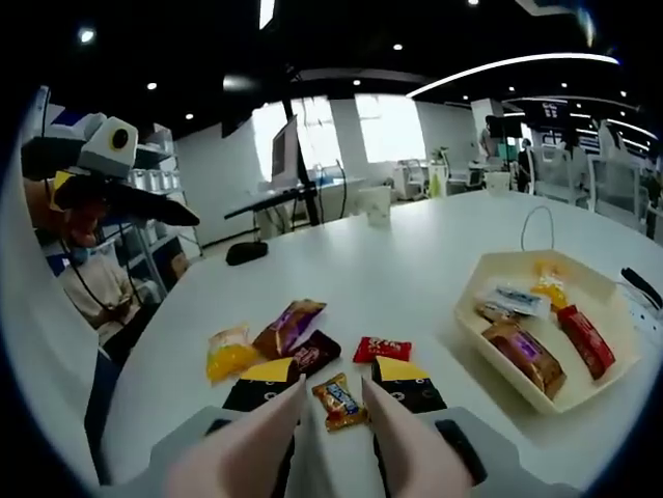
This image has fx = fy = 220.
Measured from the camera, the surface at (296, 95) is 387 cm away.
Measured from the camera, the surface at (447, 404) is 10 cm away.
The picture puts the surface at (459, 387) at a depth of 11 cm.
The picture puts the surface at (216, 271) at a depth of 43 cm.
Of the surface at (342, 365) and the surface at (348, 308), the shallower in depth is the surface at (342, 365).
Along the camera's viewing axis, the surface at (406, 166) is 408 cm out.
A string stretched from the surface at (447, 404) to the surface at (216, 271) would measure 46 cm.
